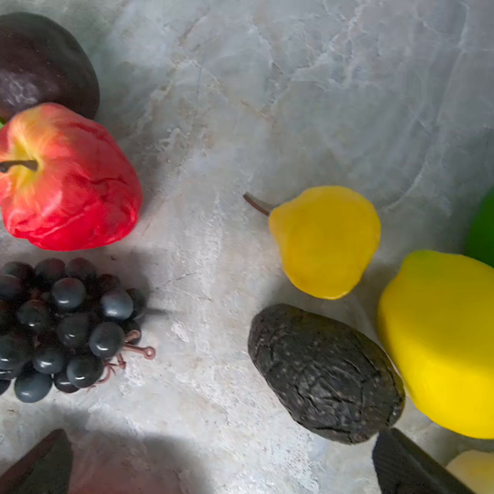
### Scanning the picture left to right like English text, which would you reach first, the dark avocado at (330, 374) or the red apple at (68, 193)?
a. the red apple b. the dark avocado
a.

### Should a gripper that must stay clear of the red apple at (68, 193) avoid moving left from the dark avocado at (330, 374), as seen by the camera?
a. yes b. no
a.

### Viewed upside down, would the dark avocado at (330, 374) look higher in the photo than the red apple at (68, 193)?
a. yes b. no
a.

